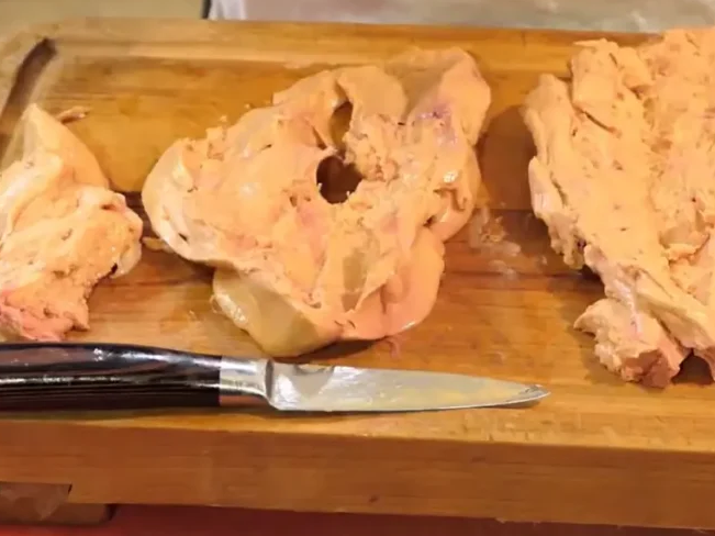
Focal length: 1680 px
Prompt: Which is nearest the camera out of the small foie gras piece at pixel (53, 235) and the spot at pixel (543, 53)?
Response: The small foie gras piece at pixel (53, 235), by the look of it.

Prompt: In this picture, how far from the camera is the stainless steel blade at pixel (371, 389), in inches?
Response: The stainless steel blade at pixel (371, 389) sits about 23.1 in away.

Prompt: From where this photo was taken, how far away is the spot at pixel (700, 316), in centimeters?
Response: It's roughly 59.8 cm from the lens.

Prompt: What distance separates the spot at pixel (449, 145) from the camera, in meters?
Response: 0.666 m, roughly.

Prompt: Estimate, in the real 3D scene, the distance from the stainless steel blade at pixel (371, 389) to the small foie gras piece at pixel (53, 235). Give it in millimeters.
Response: Straight line: 139 mm.

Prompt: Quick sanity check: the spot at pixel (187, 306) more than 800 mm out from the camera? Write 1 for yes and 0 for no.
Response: 0

